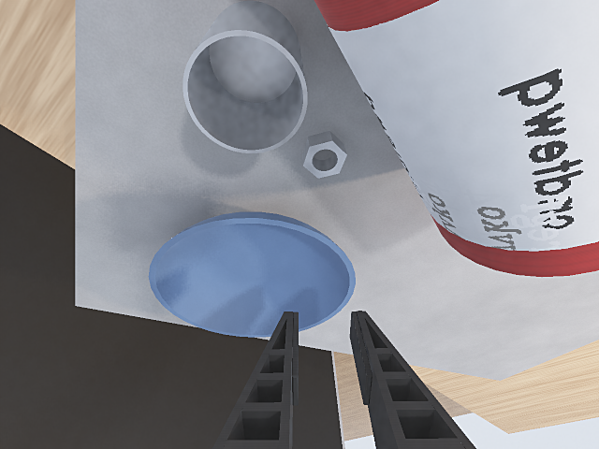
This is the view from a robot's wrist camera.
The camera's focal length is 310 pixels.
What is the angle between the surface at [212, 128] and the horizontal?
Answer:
89 deg
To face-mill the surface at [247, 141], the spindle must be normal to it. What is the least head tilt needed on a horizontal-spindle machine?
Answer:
0 deg
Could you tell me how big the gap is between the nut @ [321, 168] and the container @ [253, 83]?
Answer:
20 mm
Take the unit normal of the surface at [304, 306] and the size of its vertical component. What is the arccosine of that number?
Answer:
53 deg
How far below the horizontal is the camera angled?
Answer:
45 deg
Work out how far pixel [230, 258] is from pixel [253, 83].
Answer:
98 mm
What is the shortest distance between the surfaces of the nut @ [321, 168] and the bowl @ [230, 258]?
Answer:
20 mm
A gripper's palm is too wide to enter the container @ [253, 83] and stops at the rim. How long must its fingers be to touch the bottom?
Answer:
32 mm
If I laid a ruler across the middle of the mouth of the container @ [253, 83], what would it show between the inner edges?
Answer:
30 mm
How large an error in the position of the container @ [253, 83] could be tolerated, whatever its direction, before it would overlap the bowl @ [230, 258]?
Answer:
36 mm
